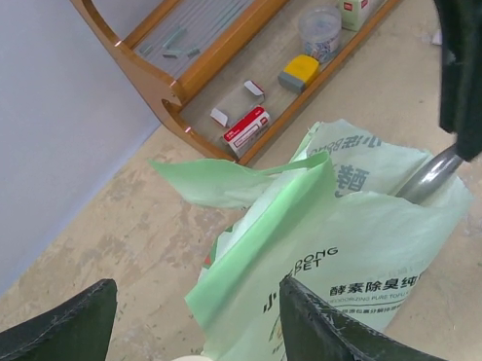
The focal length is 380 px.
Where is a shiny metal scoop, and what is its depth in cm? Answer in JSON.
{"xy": [434, 173], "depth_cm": 28.0}
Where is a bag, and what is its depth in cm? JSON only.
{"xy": [324, 224], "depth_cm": 22.7}
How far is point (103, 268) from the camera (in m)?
0.570
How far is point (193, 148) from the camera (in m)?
0.593
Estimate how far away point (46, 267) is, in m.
0.611
